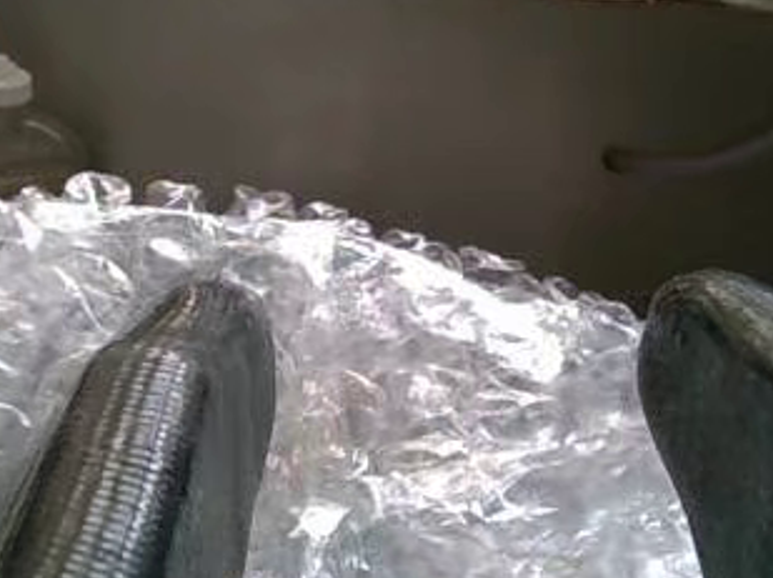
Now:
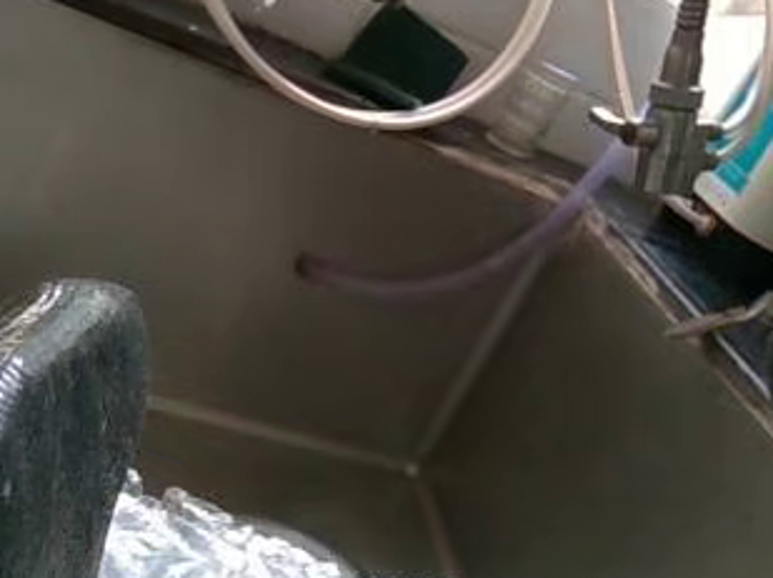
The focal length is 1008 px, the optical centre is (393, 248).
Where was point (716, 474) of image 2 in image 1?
out of view
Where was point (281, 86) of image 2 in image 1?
out of view
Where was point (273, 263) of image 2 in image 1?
[581, 165]
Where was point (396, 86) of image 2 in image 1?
out of view
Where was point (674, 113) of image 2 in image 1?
out of view
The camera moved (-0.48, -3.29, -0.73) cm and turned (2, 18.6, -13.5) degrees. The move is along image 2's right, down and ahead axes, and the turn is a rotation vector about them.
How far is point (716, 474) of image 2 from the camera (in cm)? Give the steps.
Same point in image 1: out of view, so can't triangulate
Depth by eye ≈ 46.5 cm
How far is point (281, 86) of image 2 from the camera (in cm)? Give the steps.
Same point in image 1: out of view, so can't triangulate
Depth by eye ≈ 53.6 cm
